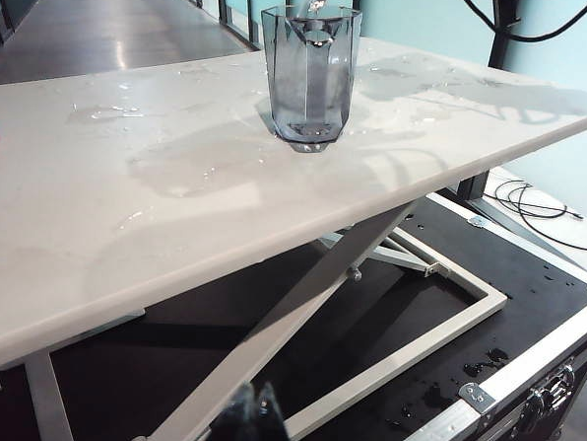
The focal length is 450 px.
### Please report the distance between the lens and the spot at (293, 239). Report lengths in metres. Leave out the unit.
0.282

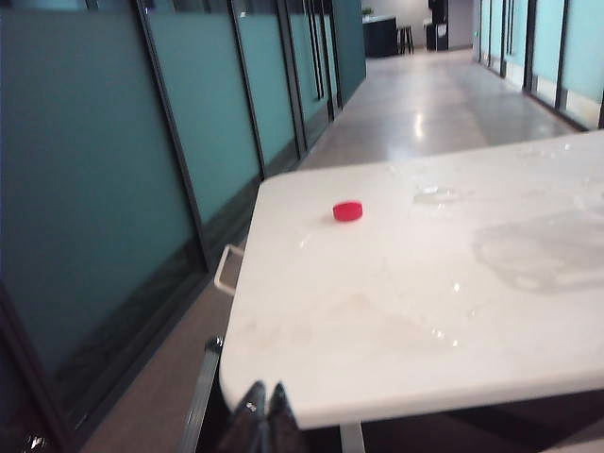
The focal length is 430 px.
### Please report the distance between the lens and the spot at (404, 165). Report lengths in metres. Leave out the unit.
0.612

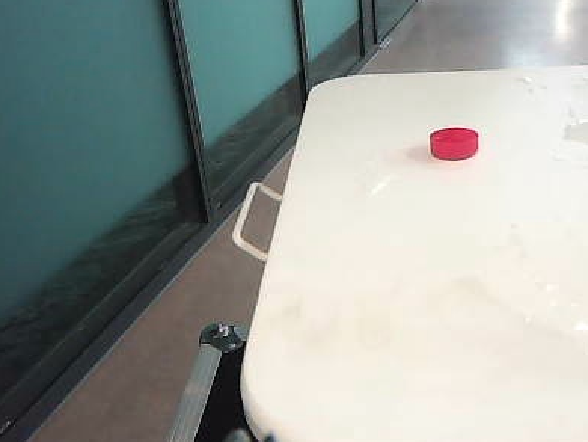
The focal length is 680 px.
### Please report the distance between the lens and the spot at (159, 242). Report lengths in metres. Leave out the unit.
1.840

